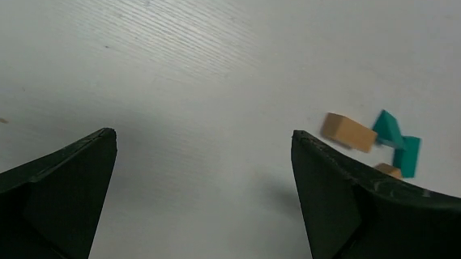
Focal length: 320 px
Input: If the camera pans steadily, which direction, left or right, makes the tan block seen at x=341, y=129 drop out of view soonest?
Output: left
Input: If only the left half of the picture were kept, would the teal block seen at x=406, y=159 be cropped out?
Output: yes
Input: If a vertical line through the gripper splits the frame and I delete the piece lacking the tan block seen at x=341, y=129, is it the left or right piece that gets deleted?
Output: left
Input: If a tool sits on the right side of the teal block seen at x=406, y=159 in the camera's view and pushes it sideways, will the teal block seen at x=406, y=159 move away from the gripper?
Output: no
